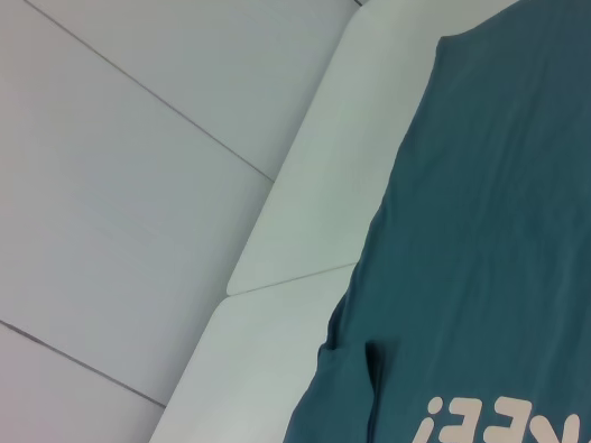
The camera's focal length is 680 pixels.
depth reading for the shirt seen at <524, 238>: 51.4 cm
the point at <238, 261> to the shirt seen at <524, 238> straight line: 55.6 cm
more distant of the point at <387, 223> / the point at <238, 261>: the point at <238, 261>
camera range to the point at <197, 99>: 105.1 cm
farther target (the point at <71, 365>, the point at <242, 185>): the point at <242, 185>
